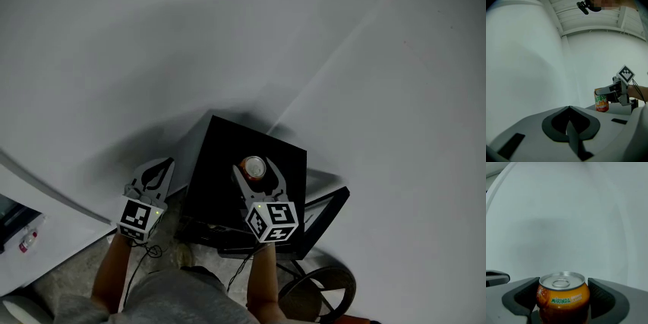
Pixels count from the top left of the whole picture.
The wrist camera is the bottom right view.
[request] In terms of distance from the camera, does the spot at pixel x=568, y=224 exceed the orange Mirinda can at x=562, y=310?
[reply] yes
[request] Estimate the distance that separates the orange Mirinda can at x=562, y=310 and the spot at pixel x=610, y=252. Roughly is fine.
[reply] The distance is about 49 centimetres.
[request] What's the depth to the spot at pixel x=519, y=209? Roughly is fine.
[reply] Estimated at 36 centimetres.
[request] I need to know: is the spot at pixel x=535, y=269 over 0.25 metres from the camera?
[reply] yes
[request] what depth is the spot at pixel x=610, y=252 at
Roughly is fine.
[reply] Roughly 43 centimetres.
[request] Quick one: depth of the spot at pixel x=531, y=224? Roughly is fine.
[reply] 36 centimetres, roughly.
